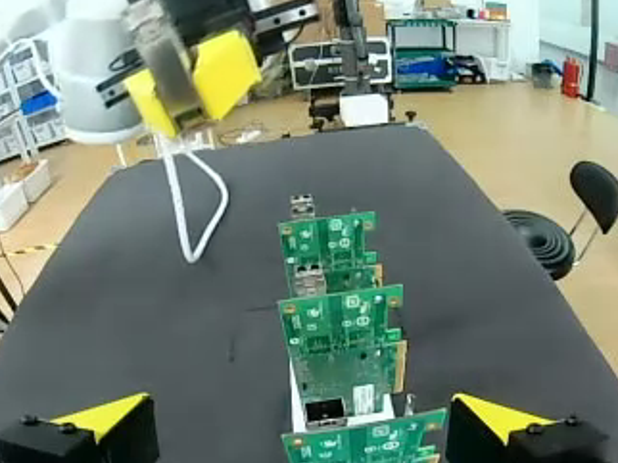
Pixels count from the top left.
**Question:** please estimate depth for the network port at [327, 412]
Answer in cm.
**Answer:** ~14.1 cm.

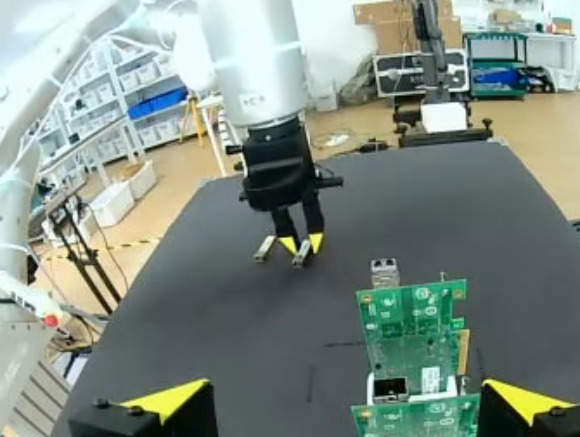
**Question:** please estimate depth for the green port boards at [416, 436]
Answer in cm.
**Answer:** ~15.0 cm.

